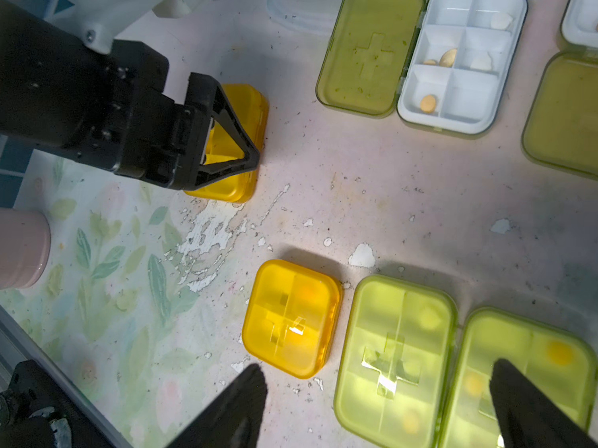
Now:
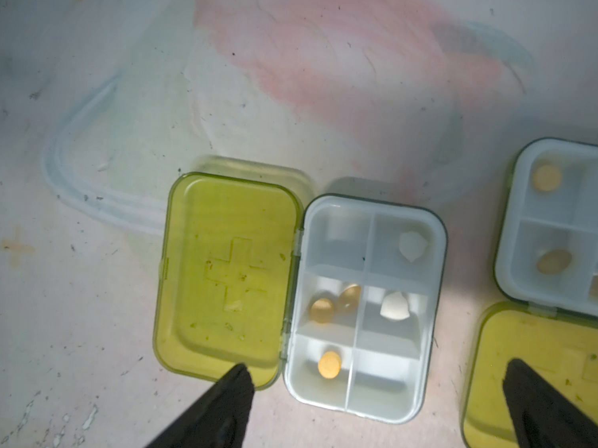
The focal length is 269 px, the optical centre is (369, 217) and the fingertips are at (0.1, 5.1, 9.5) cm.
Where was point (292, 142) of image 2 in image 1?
out of view
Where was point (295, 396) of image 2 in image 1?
[403, 117]
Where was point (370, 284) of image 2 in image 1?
[465, 42]
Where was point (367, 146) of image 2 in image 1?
out of view
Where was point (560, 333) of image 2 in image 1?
out of view
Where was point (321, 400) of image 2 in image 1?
[421, 118]
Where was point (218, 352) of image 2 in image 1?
[351, 106]
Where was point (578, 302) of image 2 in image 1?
out of view
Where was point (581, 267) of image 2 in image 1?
out of view
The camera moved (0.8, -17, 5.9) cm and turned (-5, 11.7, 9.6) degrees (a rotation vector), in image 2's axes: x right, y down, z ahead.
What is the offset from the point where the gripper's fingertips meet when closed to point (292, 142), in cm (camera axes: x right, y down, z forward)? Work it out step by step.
In image 1: out of view, so can't triangulate
Depth: about 14.5 cm
Right of the camera: about -4.2 cm
Down from the camera: about -3.8 cm
Offset = (right, down, depth) - fingertips = (-4.2, -3.8, 14.5) - (0.1, 5.1, 9.5) = (-4.3, -8.9, 5.0) cm
Would closing now pinch that exact spot? no
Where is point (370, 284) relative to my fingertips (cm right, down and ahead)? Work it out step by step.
In image 1: (465, 42)
Lens distortion: small, but non-square pixels can throw off triangulation
Depth: about 13.3 cm
Right of the camera: about 0.0 cm
Down from the camera: about 3.1 cm
Offset = (right, down, depth) - fingertips = (0.0, 3.1, 13.3) - (0.1, 5.1, 9.5) = (-0.1, -2.0, 3.8) cm
Would closing now pinch that exact spot? no
